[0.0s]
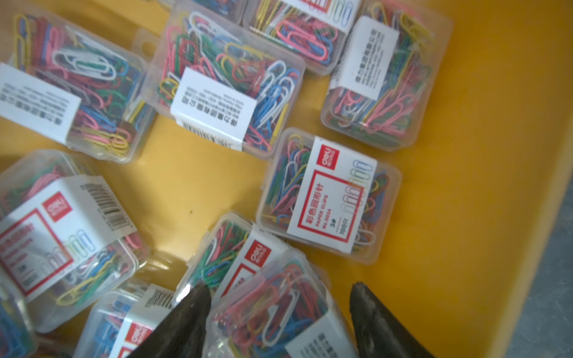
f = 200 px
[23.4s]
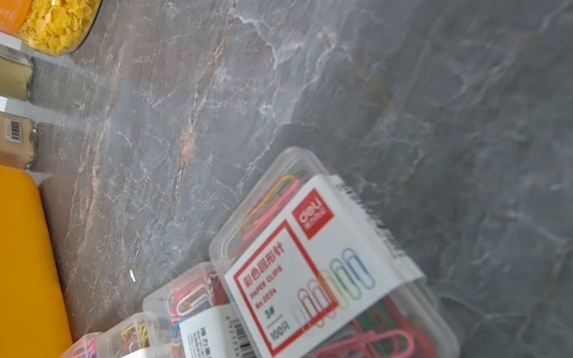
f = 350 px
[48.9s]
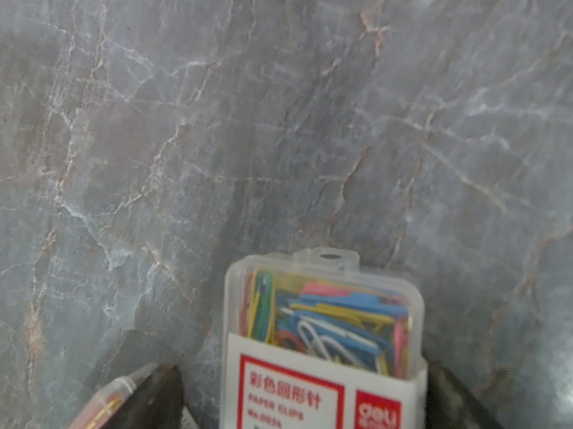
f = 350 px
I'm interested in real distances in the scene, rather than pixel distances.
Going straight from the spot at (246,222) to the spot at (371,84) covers 5.9 cm.
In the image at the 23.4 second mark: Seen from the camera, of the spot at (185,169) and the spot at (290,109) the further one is the spot at (185,169).
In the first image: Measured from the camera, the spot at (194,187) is 11.5 cm away.
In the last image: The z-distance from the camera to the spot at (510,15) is 8.3 cm.
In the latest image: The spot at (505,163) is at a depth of 8.7 cm.
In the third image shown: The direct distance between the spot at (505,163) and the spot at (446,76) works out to 2.7 cm.
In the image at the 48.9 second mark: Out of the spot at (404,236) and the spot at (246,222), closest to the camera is the spot at (404,236).
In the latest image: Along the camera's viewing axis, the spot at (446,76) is 9.1 cm out.
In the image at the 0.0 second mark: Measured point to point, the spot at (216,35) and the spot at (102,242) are 10.5 cm apart.
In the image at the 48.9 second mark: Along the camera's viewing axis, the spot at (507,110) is 8.5 cm out.
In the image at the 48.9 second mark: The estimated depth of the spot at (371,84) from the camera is 9.9 cm.
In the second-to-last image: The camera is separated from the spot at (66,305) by 25.2 cm.
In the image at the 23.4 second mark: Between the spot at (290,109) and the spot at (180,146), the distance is 7.1 cm.
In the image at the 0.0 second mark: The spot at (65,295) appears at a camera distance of 9.0 cm.
